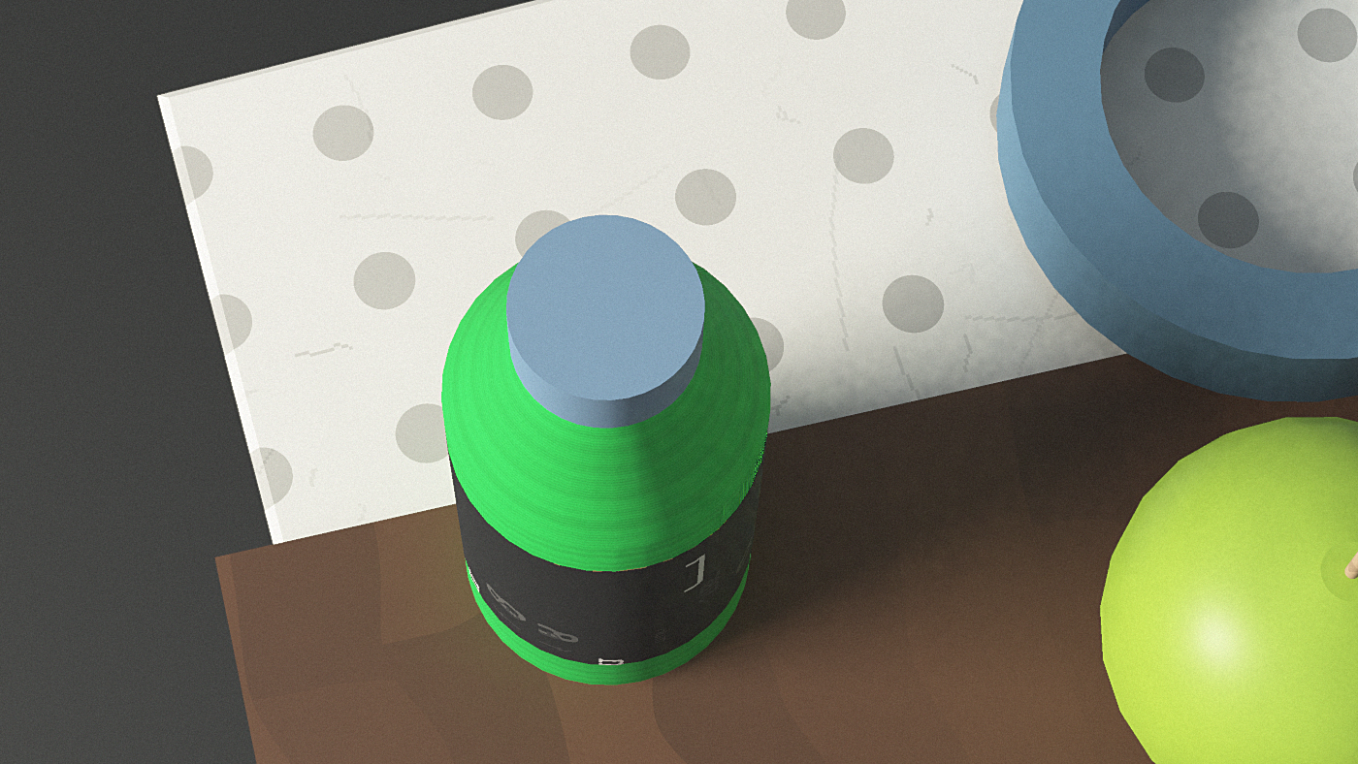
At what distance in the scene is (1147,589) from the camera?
55.7cm

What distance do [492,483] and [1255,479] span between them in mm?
132

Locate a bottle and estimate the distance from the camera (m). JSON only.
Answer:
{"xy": [606, 451], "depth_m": 0.506}

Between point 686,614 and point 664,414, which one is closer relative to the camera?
point 664,414

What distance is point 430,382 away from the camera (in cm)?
62.5

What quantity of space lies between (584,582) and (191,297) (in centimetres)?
75.9

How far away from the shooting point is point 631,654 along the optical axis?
584 mm

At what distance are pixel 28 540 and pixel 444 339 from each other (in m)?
0.65

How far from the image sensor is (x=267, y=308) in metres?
0.63

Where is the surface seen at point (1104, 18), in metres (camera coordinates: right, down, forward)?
(0.081, -0.069, 0.624)

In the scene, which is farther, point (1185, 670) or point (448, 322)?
point (448, 322)

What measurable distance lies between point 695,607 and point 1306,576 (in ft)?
0.35

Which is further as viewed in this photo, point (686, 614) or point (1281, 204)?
point (1281, 204)

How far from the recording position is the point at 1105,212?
61.1 centimetres

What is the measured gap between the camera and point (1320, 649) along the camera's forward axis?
54.0 centimetres

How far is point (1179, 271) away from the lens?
607 mm

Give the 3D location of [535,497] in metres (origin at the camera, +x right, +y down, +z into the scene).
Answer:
(-0.023, 0.018, 0.516)

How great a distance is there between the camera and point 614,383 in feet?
1.60
